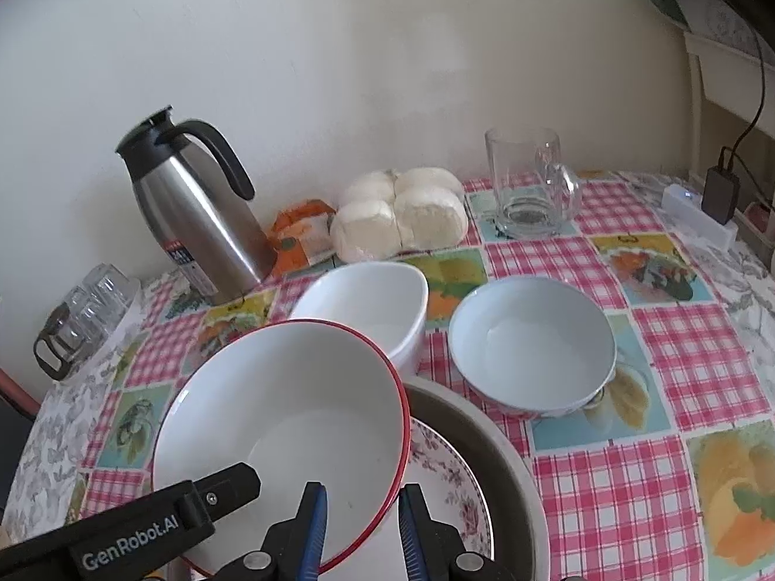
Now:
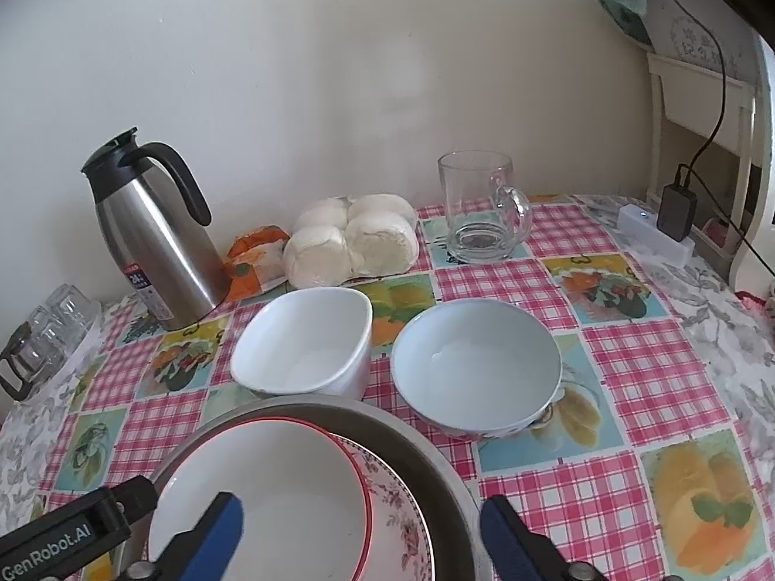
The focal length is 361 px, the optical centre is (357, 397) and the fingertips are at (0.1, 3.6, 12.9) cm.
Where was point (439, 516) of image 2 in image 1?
[499, 495]
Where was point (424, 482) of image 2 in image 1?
[484, 462]
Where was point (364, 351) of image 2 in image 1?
[421, 327]
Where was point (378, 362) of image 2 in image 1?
[432, 337]
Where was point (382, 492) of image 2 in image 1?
[441, 470]
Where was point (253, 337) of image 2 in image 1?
[305, 313]
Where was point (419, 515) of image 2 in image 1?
[479, 494]
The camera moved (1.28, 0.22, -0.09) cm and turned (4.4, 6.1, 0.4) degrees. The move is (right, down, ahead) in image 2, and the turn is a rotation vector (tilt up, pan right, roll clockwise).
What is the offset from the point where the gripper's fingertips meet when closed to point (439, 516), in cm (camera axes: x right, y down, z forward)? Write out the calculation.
In image 1: (499, 495)
Lens distortion: too large to triangulate
Depth: about 16.8 cm
Right of the camera: about 4.0 cm
Down from the camera: about 5.8 cm
Offset = (right, down, depth) - fingertips = (4.0, 5.8, 16.8) - (0.1, 3.6, 12.9) = (3.9, 2.2, 3.9) cm
Between the fingers? no
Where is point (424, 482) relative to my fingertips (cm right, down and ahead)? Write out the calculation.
In image 1: (484, 462)
Lens distortion: too large to triangulate
Depth: about 18.1 cm
Right of the camera: about 3.5 cm
Down from the camera: about 4.4 cm
Offset = (right, down, depth) - fingertips = (3.5, 4.4, 18.1) - (0.1, 3.6, 12.9) = (3.4, 0.8, 5.2) cm
Between the fingers? no
